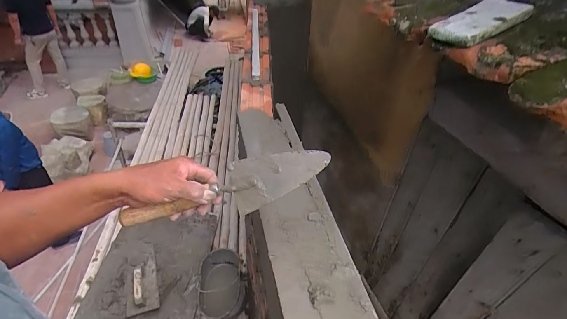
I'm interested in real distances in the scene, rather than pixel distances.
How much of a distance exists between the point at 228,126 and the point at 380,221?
123.6cm

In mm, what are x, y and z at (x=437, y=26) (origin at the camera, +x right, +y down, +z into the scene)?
(358, -309, 751)

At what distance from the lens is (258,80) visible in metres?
1.040

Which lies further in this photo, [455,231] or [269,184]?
[455,231]

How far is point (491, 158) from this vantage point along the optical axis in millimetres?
998

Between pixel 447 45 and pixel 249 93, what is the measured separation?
528mm

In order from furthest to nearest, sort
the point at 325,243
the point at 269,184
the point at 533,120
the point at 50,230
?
the point at 533,120 > the point at 325,243 > the point at 269,184 > the point at 50,230

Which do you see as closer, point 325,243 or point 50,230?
point 50,230

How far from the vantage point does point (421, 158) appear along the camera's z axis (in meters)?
1.273

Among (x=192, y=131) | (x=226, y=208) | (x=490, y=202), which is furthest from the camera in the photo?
(x=192, y=131)

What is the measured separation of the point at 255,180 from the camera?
1.620 ft

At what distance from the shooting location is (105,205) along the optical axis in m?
0.433

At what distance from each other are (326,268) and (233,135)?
1803mm

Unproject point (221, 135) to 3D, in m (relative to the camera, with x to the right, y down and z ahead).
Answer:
(-0.459, -0.175, 2.400)

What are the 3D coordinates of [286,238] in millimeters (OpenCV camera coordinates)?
(6, 142, 580)

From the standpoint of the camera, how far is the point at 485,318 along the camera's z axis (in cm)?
110.4

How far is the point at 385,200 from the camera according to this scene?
1550 mm

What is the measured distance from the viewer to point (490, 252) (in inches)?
39.86

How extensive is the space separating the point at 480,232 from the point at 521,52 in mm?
664

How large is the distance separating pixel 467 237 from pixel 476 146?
0.333 metres

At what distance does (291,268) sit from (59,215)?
13.33 inches

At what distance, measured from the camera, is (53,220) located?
398mm

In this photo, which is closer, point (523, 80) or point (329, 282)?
point (329, 282)
